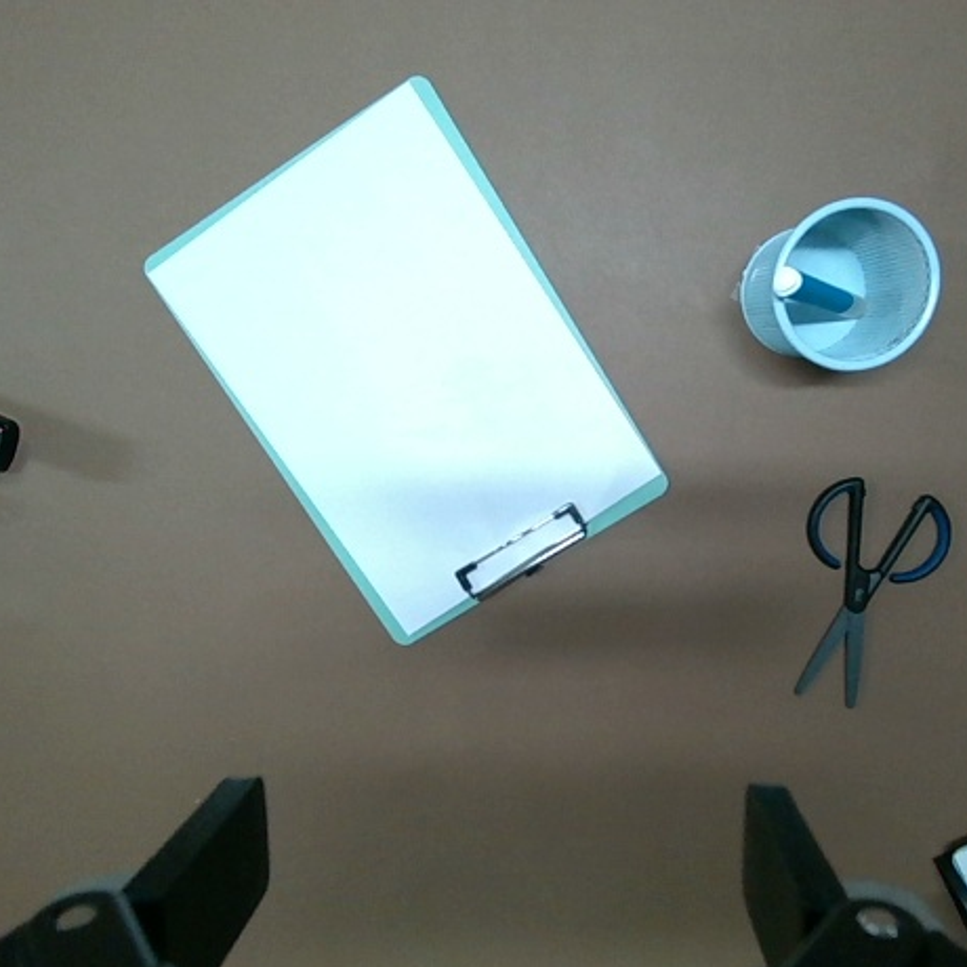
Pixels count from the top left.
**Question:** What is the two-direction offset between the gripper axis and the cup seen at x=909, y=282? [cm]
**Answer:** 20.6 centimetres right / 15.2 centimetres up

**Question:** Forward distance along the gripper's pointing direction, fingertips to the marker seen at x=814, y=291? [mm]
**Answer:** Around 301 millimetres

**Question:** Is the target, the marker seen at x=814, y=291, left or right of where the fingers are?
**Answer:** Right

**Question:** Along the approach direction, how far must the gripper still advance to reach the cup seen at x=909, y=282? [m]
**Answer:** Around 0.309 metres

